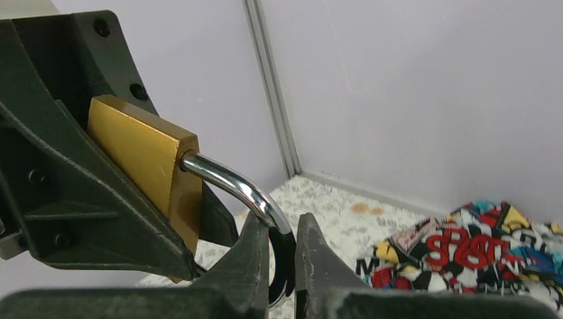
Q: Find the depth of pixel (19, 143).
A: 15.1cm
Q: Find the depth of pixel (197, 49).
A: 82.8cm
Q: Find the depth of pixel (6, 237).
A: 16.4cm
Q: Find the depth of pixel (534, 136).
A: 57.9cm
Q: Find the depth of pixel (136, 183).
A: 14.4cm
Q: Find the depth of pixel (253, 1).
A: 87.5cm
